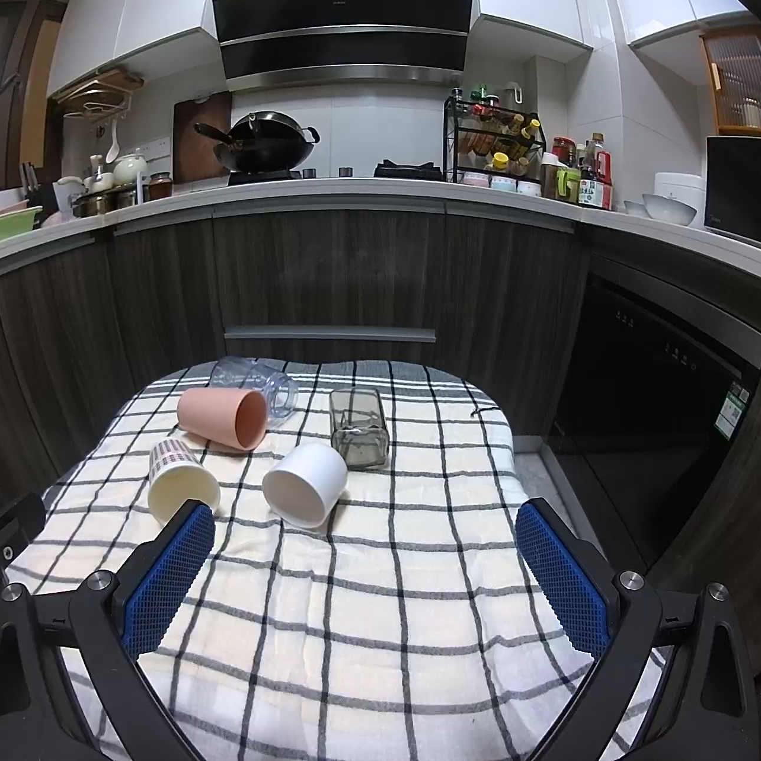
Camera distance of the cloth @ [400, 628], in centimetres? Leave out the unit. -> 24.4
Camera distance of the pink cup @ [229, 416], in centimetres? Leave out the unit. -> 40.3
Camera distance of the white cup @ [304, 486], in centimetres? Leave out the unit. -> 30.9
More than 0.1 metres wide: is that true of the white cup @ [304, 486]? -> no
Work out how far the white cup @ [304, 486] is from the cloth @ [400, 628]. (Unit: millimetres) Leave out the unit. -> 145
